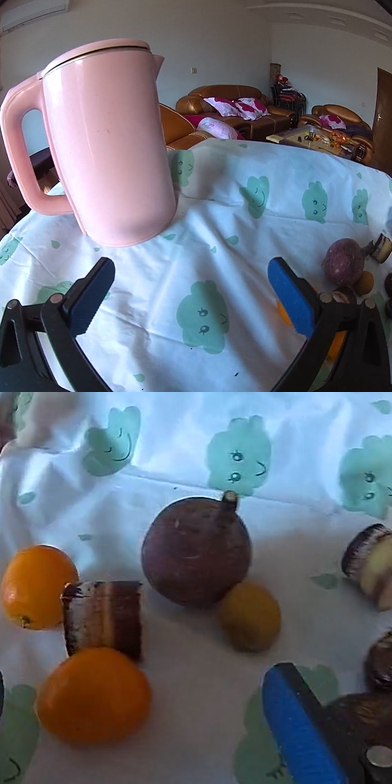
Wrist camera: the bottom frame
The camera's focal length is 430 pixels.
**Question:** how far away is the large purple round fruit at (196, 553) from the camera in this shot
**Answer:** 0.174 metres

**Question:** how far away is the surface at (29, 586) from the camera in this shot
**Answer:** 0.172 metres

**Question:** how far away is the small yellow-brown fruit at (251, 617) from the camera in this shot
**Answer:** 0.173 metres

